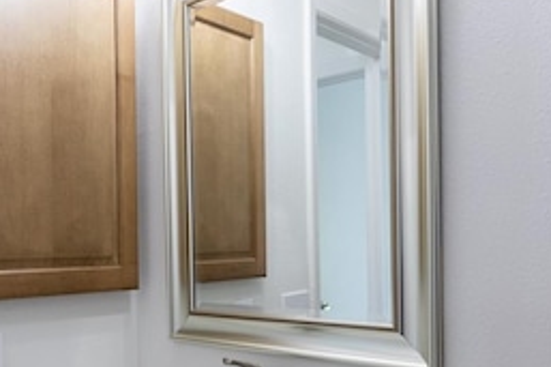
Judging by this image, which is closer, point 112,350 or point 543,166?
point 543,166

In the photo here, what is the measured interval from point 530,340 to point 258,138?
0.57 metres

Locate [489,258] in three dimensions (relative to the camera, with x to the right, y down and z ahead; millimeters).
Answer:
(292, 111, 937)

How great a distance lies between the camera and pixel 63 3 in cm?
117

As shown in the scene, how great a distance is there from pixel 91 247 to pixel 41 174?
18 cm

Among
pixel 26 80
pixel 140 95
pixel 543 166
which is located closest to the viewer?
pixel 543 166

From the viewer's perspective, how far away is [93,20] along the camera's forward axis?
123 centimetres

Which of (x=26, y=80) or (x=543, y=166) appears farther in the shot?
(x=26, y=80)

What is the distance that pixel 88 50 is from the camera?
1.21 meters

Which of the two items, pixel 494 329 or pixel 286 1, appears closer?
pixel 494 329

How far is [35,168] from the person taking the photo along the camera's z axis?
42.7 inches

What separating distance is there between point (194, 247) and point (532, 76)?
0.64 meters

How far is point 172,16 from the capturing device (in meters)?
1.29

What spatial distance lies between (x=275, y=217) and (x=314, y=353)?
0.84 feet

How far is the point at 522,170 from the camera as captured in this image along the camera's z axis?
92 centimetres

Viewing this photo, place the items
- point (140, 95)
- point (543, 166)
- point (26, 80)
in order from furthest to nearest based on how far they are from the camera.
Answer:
point (140, 95), point (26, 80), point (543, 166)

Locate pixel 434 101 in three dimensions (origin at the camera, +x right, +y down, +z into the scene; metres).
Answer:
(0.22, -0.11, 0.98)

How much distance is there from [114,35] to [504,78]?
73cm

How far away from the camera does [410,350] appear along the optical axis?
973 millimetres

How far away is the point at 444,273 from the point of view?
3.18ft

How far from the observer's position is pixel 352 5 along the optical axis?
109 centimetres

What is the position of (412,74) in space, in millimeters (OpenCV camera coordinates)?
(193, -156, 1006)

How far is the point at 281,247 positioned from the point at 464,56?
424 millimetres
